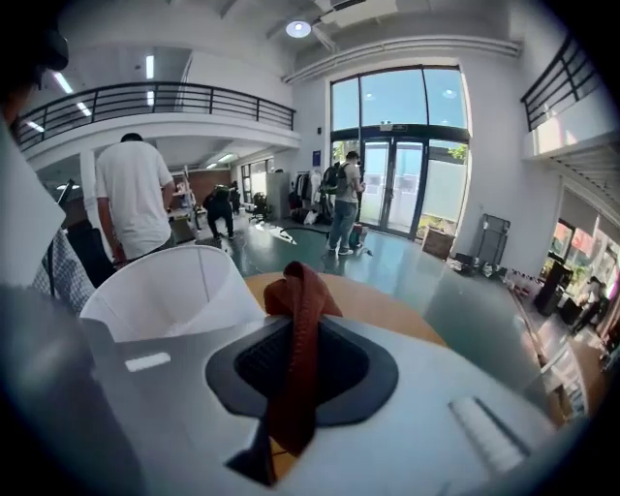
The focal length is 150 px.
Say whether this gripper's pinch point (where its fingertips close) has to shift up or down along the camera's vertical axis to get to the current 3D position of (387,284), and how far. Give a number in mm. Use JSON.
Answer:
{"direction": "down", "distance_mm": 488}

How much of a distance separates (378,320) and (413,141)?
146.54 inches

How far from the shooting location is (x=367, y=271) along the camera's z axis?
201.8cm

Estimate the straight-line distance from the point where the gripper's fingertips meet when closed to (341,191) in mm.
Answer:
2127

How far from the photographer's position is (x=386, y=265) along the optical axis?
84.06 inches

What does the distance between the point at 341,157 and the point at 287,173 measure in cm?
182.2

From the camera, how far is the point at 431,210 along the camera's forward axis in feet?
8.548

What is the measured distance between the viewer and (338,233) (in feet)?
7.815

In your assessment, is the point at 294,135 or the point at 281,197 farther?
the point at 281,197

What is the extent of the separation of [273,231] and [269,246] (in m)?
0.892

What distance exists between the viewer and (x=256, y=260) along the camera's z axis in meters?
2.234

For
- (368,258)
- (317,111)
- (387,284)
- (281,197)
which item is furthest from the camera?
(281,197)

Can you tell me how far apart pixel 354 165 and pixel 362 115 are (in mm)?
2370

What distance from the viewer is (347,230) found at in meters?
2.260

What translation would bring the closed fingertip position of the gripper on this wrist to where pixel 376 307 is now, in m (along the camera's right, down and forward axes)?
(0.267, 0.192, 0.396)

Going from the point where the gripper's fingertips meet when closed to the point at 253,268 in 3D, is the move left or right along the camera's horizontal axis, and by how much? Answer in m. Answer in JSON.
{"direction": "left", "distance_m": 0.784}

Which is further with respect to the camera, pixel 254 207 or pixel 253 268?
pixel 254 207

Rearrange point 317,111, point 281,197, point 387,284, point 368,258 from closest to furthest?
point 387,284 < point 368,258 < point 317,111 < point 281,197

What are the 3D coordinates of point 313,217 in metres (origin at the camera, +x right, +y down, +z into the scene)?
(0.142, -0.733, 4.054)

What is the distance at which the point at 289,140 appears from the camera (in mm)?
3714

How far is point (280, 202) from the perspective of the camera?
15.389ft

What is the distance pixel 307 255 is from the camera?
7.905ft

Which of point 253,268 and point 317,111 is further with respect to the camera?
point 317,111

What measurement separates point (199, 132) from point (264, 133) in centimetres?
160.9

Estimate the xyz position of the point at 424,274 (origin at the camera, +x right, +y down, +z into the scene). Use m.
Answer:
(1.811, 0.485, 1.893)

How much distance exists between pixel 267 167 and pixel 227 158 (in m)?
1.605

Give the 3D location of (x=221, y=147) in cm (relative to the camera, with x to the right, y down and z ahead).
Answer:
(-266.8, -294.3, 361.6)
